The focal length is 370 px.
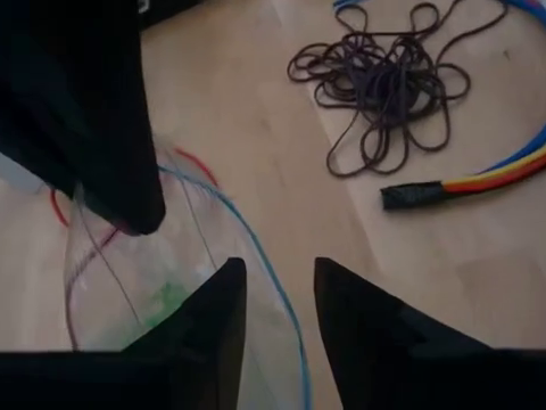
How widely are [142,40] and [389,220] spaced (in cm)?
38.5

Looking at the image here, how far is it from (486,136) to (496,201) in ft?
0.171

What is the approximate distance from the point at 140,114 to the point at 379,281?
0.193 m

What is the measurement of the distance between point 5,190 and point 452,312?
0.455m

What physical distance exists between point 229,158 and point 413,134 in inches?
5.98

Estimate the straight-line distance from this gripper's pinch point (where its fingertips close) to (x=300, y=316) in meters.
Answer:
0.147

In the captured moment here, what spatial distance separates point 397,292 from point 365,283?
0.165m

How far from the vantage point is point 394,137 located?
11.40 inches

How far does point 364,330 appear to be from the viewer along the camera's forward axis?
71 mm

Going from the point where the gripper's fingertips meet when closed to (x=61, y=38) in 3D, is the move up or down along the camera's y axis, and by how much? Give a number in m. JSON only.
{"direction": "up", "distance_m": 0.053}

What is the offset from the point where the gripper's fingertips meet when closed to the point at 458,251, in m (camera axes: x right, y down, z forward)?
(0.114, 0.009, 0.129)

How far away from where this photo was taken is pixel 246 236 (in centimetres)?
28.6

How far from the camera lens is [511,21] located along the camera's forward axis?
31.1 cm

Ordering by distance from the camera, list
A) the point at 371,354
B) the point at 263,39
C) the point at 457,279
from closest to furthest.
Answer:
the point at 371,354
the point at 457,279
the point at 263,39

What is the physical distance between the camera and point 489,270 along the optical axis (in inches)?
9.01

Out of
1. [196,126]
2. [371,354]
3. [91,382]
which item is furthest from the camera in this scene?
[196,126]

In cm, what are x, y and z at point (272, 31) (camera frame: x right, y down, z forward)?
(-0.1, -18.5, 39.3)

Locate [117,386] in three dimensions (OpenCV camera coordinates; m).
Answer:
(-0.015, 0.018, 0.035)

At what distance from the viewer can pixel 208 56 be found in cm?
40.5

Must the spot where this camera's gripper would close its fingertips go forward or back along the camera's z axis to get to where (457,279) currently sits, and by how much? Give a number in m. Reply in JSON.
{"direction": "forward", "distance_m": 0.122}

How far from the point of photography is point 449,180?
0.814ft

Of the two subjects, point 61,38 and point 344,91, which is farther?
point 344,91

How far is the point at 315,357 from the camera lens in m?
0.232

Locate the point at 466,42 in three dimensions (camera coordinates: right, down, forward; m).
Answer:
(0.160, -0.134, 0.314)

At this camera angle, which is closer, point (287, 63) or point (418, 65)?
point (418, 65)

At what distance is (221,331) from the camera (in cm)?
6.3

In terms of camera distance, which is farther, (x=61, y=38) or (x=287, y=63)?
(x=287, y=63)
